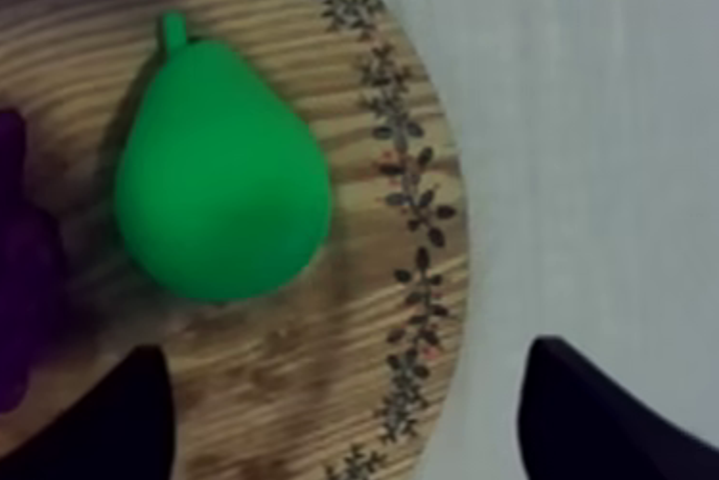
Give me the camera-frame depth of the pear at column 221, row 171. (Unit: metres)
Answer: 0.219
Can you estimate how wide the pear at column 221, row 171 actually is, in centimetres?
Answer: 6.7
